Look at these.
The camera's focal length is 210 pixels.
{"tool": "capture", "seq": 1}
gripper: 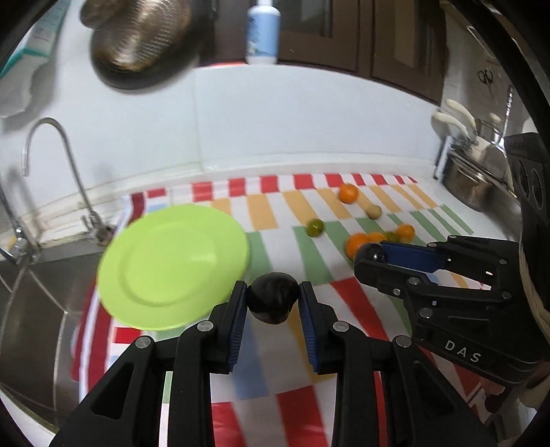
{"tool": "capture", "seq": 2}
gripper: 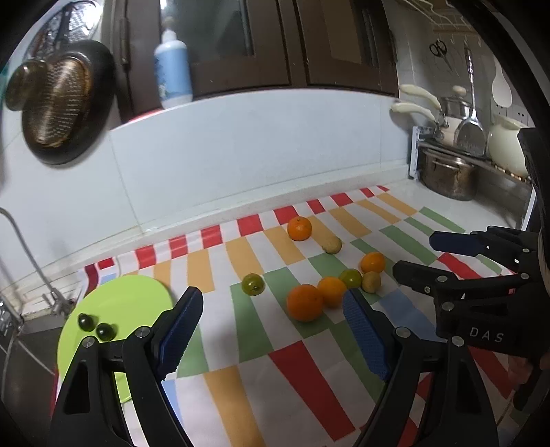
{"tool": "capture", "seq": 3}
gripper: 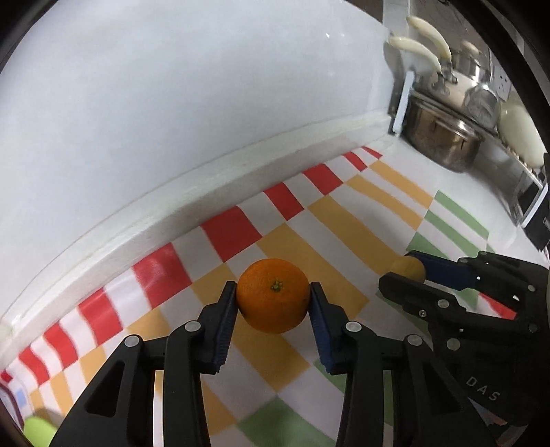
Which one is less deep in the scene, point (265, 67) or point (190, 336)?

point (190, 336)

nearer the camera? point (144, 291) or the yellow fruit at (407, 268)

the yellow fruit at (407, 268)

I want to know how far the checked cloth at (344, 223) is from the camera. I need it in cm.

21.1 cm

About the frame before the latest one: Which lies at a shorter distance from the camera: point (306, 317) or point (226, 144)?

point (306, 317)

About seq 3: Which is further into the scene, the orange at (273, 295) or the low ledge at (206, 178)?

the low ledge

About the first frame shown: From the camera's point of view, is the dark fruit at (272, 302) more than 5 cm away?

yes

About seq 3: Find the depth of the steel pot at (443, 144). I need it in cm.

29.6 cm

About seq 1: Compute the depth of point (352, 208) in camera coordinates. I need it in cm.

38.2 cm

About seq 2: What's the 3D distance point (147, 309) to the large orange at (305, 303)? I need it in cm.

20.4 cm

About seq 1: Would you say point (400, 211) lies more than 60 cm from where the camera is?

no

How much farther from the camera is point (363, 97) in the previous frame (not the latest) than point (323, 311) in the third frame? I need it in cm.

29.6 cm

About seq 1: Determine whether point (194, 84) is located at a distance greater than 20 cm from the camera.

yes

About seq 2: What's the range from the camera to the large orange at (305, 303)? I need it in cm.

20.3 cm

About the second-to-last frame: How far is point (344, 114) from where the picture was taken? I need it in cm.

39.4 cm

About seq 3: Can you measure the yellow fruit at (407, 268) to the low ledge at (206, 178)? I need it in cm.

17.7 cm

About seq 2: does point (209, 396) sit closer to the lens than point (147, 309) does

yes

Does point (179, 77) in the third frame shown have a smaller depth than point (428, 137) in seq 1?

yes

